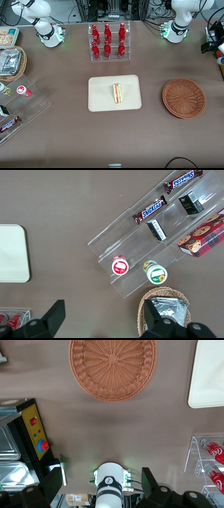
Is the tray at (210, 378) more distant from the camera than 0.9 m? no
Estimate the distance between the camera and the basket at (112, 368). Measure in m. 0.502 m
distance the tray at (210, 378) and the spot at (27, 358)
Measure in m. 0.700 m
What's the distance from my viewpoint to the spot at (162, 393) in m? 0.548 m
